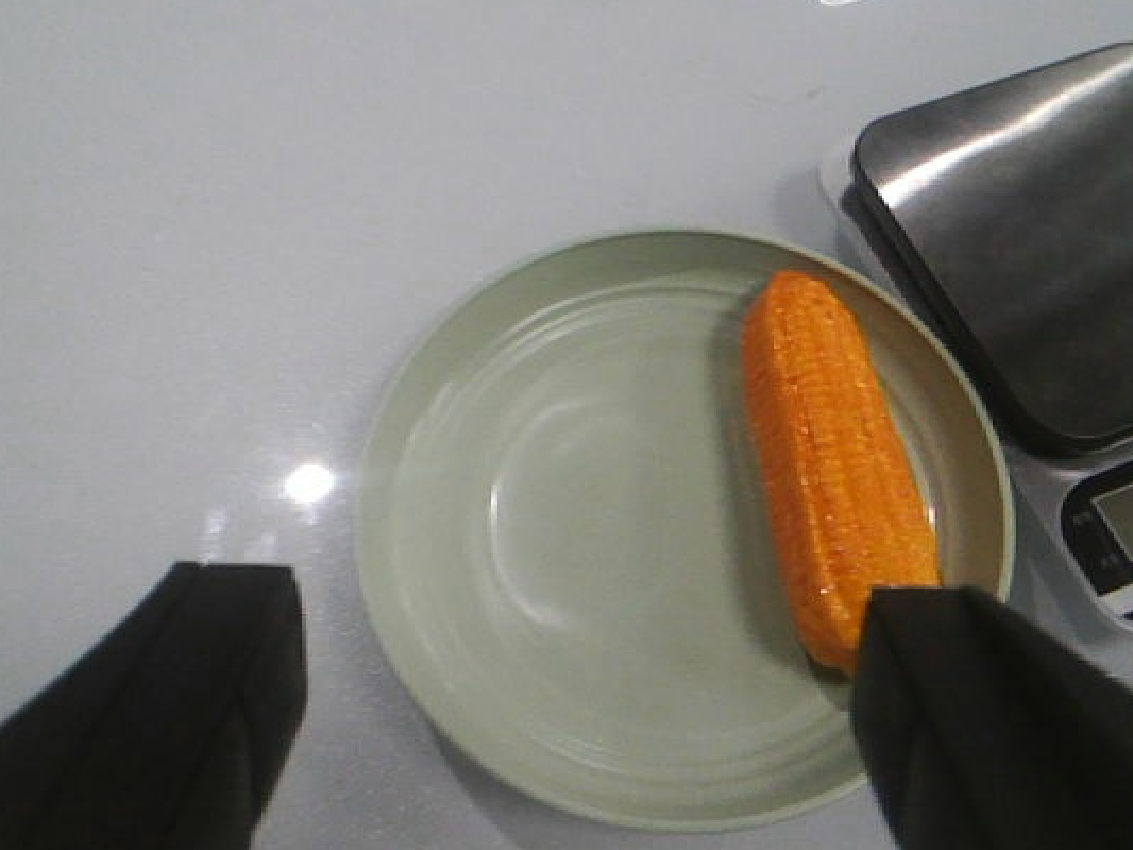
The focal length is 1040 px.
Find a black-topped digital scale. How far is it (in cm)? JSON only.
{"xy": [1074, 236], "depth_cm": 35.0}
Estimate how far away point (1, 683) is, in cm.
32.4
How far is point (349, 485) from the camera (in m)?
0.353
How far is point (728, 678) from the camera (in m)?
0.307
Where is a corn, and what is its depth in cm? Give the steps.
Location: (830, 464)
Edges: (761, 488), (905, 452)
Size in pixels = √((905 - 761)² + (488 - 452)²) = 148 px
Actual size ≈ 4.4 cm
Distance = focal length · actual size / size in pixels = 1040 · 4.4 / 148 = 30.9 cm
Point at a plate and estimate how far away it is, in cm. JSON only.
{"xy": [566, 513], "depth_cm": 33.7}
